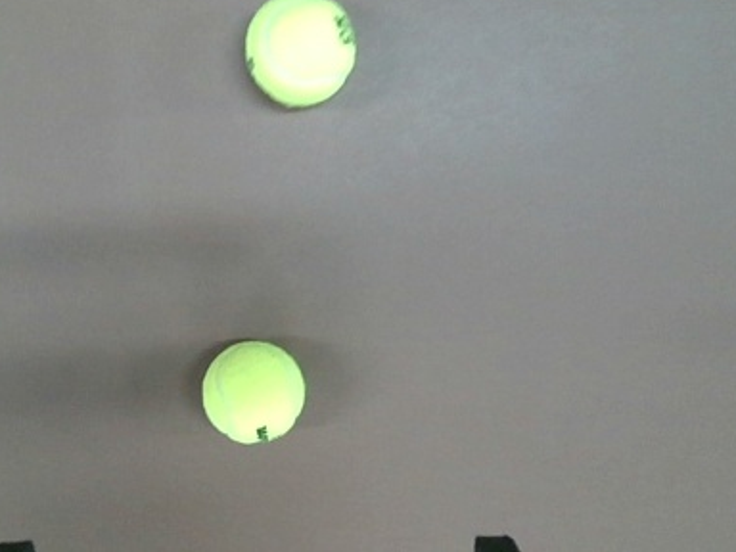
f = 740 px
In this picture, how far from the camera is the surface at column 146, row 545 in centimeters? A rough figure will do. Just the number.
54
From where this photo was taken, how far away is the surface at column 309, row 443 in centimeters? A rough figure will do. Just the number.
54
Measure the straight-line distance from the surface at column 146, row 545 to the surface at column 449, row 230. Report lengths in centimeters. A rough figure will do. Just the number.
32
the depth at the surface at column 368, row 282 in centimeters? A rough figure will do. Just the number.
52
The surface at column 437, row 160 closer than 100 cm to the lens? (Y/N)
Y
